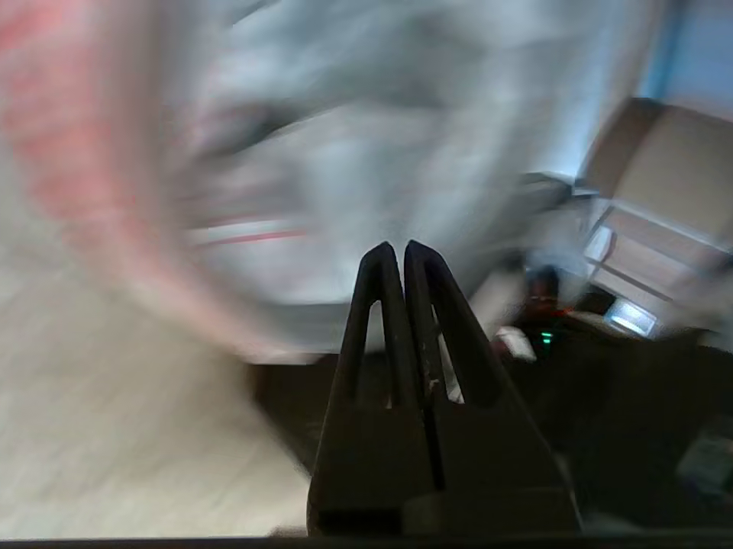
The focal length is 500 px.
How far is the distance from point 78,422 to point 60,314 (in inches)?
5.81

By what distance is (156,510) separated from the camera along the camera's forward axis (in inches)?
27.32

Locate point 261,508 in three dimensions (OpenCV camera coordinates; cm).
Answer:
(-19.6, 43.3, 89.9)

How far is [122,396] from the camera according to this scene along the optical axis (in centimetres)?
54.6

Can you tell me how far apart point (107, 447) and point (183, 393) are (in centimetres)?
10.3

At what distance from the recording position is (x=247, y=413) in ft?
2.40

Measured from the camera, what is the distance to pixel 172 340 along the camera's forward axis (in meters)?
0.56

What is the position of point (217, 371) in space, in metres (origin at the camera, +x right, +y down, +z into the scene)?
(-0.197, 0.128, 0.640)

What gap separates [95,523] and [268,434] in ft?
0.86

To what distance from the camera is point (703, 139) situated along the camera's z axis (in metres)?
1.22

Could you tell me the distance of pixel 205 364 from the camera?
24.30 inches

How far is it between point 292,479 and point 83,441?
0.46 metres

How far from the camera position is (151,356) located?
548mm

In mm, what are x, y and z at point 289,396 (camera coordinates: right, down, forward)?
(-95, 149, 599)

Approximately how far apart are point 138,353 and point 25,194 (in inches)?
8.61

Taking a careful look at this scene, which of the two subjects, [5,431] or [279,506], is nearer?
[5,431]

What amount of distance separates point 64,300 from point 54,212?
0.09 m

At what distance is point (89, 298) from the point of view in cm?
45.8

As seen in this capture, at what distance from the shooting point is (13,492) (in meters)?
0.51
